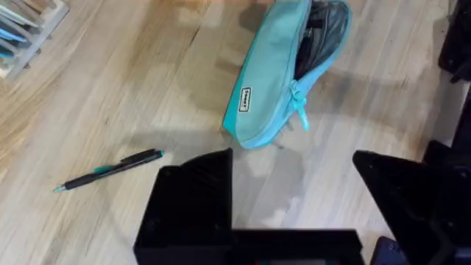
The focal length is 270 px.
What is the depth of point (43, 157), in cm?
35.4
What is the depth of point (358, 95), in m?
0.43
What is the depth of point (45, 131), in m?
0.36
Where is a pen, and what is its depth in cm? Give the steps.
Location: (110, 171)
Opposite edges: (54, 188), (162, 151)
Size in pixels = √((162 − 54)² + (188 − 151)²) = 114 px
Real size ≈ 14.7 cm
Depth = focal length × real size ÷ size in pixels = 270 × 14.7 ÷ 114 = 34.8 cm
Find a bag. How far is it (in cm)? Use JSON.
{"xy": [284, 71], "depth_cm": 32.1}
